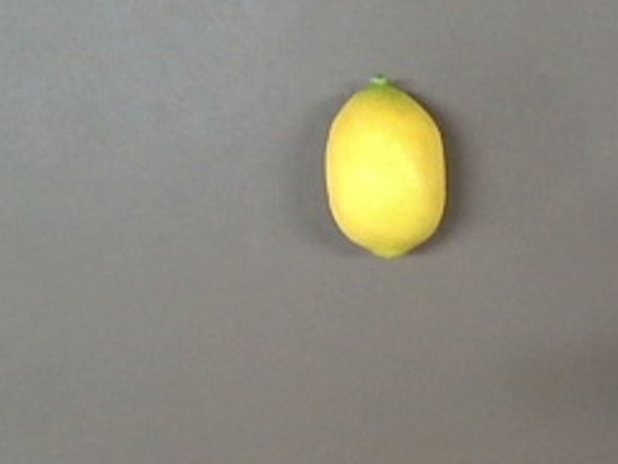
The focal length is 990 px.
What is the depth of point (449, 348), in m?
0.567
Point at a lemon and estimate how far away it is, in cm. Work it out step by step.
Position in the image: (383, 155)
Opposite edges: (386, 79), (386, 257)
Size in pixels = 257 − 79 = 178 px
Real size ≈ 9.2 cm
Depth = focal length × real size ÷ size in pixels = 990 × 9.2 ÷ 178 = 51.2 cm
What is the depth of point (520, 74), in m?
0.538
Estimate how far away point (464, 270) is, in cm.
55.9
